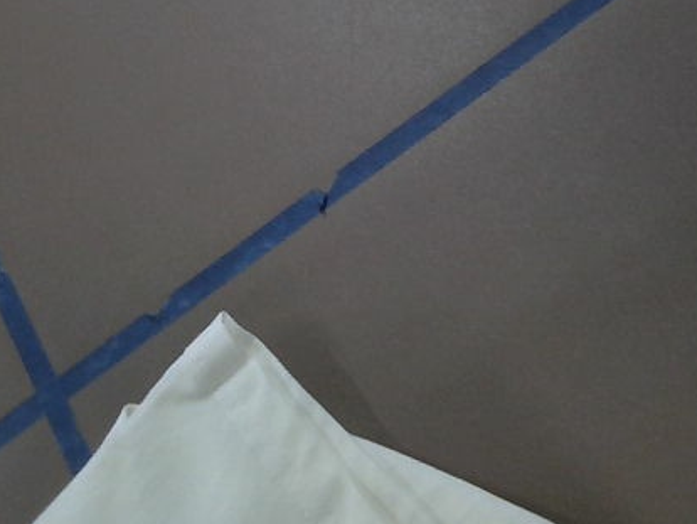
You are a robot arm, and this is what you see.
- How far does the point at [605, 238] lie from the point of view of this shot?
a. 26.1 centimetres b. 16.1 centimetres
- a.
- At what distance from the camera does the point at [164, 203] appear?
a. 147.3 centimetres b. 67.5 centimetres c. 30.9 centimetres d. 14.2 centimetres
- c.
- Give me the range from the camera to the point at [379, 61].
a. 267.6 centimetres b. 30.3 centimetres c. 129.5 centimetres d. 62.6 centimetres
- b.
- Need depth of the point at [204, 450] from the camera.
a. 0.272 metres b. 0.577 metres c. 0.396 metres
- a.
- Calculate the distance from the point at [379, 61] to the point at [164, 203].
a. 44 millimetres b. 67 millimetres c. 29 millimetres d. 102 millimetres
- d.
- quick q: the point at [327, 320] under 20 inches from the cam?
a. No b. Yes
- b.
